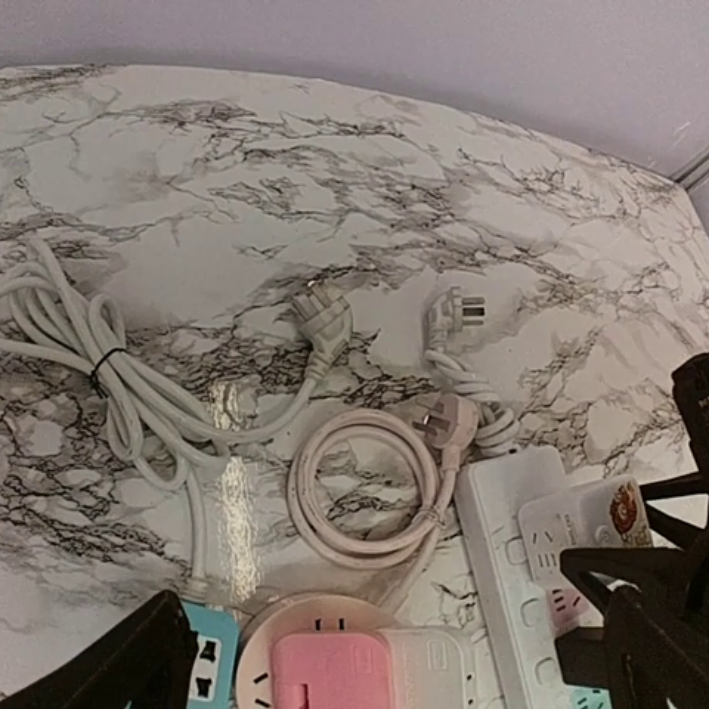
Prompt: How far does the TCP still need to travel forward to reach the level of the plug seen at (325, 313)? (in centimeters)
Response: Around 22.2 centimeters.

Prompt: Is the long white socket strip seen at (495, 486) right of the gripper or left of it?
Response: Right.

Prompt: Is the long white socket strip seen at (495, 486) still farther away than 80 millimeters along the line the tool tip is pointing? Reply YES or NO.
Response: YES.

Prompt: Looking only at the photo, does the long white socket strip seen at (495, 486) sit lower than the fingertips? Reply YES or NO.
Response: NO.

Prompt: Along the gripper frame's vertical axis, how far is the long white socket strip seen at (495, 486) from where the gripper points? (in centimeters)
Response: Down 10.8 centimeters.

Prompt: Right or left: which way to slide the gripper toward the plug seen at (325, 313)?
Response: Left.

